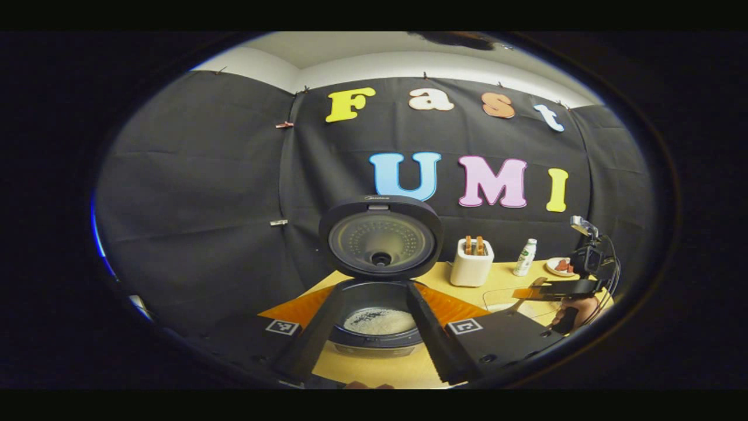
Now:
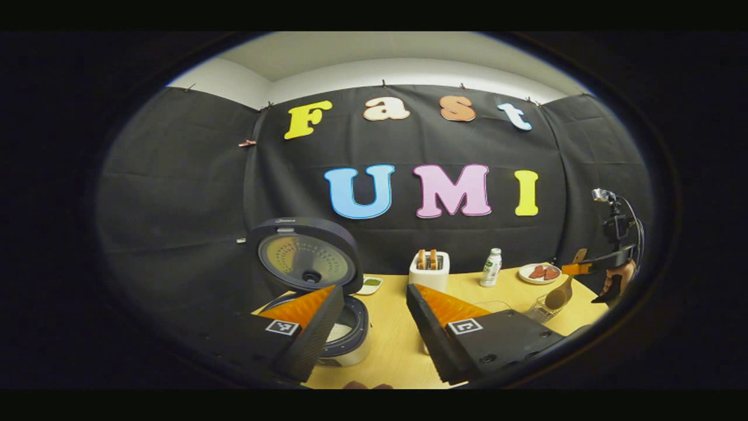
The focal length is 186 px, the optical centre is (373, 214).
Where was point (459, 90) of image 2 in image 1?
[497, 88]
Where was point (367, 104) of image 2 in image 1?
[411, 93]
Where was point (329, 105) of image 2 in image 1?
[373, 92]
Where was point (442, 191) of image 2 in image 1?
[484, 182]
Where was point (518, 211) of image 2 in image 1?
[548, 207]
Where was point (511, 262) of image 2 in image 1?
[540, 254]
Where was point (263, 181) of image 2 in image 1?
[302, 163]
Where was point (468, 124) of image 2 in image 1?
[508, 121]
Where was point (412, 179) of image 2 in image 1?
[456, 168]
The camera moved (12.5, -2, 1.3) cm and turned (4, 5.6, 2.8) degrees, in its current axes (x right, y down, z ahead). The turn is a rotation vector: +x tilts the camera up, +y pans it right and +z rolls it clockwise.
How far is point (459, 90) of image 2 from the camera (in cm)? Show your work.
Same point in image 1: (497, 88)
Lens distortion: too large to triangulate
Estimated depth: about 72.6 cm
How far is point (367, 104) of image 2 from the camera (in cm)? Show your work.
Same point in image 1: (411, 93)
Lens distortion: too large to triangulate
Estimated depth: about 84.6 cm
